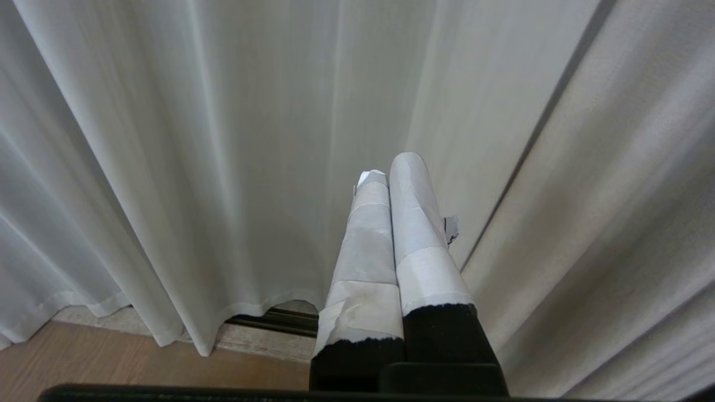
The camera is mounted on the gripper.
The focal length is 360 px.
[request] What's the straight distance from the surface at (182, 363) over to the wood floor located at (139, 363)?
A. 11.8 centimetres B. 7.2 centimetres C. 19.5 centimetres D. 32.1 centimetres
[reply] A. 11.8 centimetres
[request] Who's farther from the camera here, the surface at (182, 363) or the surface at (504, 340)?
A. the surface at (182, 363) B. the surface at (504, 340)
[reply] A. the surface at (182, 363)
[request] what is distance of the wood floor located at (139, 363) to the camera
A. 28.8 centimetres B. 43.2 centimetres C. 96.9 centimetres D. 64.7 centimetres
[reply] C. 96.9 centimetres
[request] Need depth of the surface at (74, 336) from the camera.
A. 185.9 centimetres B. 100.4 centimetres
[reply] B. 100.4 centimetres
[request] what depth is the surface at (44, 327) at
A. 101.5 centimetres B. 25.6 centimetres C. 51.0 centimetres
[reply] A. 101.5 centimetres
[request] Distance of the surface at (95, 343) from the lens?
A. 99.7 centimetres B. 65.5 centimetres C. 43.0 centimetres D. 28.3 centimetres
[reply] A. 99.7 centimetres
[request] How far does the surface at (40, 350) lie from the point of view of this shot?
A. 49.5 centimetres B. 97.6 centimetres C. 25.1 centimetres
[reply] B. 97.6 centimetres
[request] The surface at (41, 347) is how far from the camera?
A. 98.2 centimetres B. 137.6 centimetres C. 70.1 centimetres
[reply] A. 98.2 centimetres
